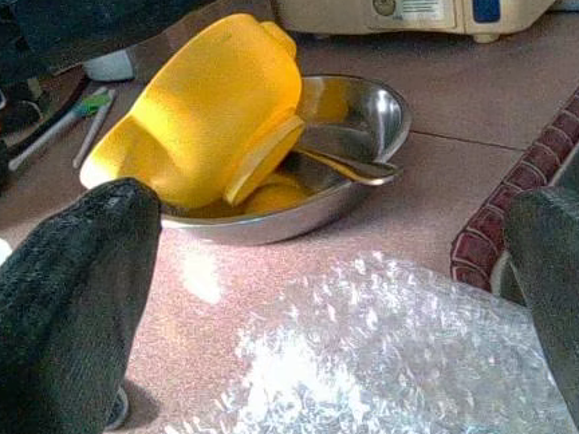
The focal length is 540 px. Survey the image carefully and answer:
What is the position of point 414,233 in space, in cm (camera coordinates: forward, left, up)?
(24.7, -5.7, -0.7)

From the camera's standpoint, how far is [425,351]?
0.153 meters

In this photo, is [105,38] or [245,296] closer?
[105,38]

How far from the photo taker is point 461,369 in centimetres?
14.6

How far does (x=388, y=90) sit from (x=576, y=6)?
215mm

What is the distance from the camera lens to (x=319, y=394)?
0.157 metres

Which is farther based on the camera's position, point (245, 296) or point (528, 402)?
point (245, 296)

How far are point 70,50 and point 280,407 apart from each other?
0.121 meters

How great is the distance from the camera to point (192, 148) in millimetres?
245

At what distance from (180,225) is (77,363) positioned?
192 mm

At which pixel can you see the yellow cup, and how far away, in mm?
(204, 111), 242 mm

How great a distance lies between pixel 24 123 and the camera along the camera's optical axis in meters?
0.176

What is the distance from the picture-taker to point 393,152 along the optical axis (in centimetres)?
25.2

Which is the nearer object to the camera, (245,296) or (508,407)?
(508,407)

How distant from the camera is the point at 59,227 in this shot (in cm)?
7.5

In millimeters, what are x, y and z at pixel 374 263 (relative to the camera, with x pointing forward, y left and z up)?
(175, -27, -15)

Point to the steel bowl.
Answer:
(366,123)

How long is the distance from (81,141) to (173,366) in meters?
0.278

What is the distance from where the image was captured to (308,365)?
16.4cm
